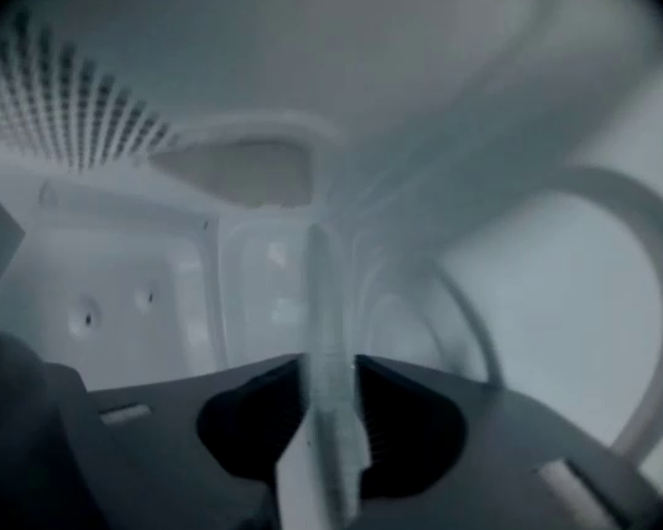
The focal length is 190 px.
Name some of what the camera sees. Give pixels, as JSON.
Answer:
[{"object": "glass turntable plate", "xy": [322, 311]}]

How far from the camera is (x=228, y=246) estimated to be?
0.817ft

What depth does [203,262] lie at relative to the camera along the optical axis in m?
0.211

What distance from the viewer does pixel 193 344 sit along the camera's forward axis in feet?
0.607

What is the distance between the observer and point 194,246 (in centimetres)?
19.7
